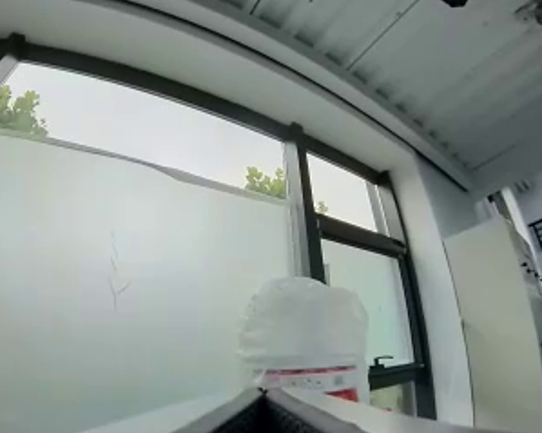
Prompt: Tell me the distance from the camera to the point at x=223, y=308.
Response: 102.2 cm.

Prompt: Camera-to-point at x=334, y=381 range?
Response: 41.2 cm.

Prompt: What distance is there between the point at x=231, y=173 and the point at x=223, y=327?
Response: 76.1 cm.

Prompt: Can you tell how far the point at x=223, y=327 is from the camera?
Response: 98.8 cm.

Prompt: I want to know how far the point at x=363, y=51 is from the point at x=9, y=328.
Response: 223.8 cm.

